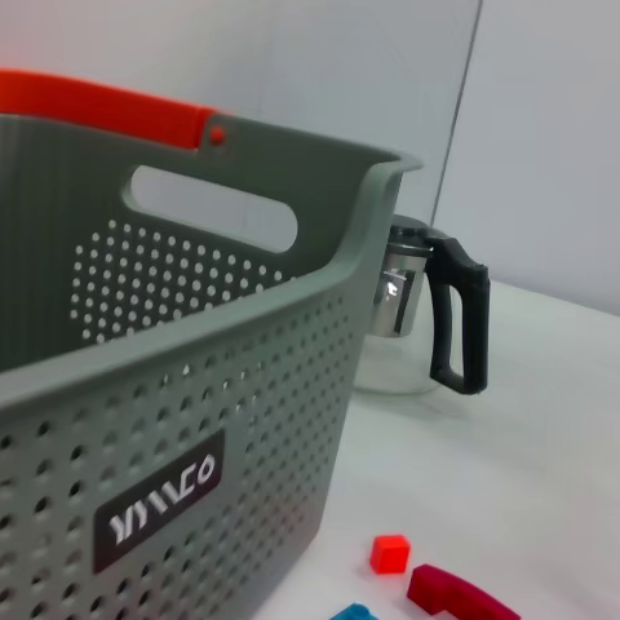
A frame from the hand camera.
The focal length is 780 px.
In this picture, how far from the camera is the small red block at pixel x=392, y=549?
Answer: Approximately 14.7 in.
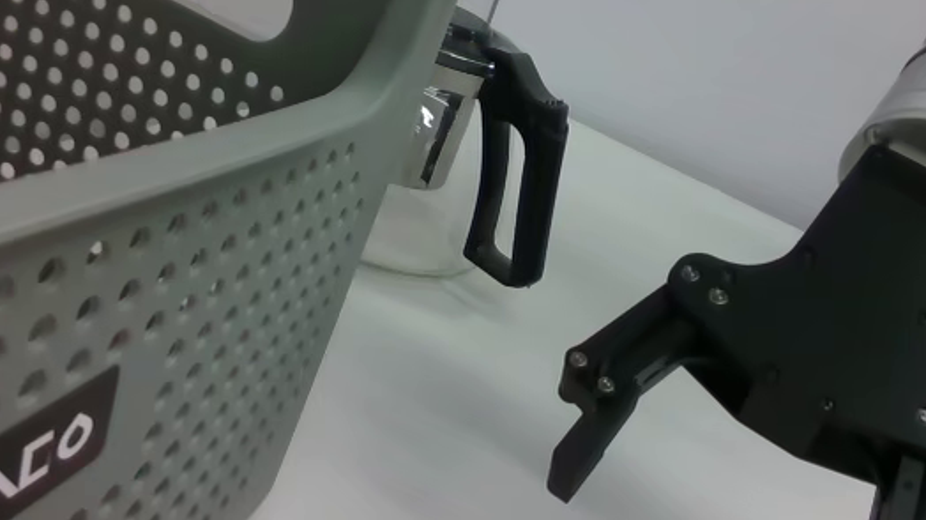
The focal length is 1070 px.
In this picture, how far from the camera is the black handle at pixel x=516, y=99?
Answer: Approximately 19.4 in.
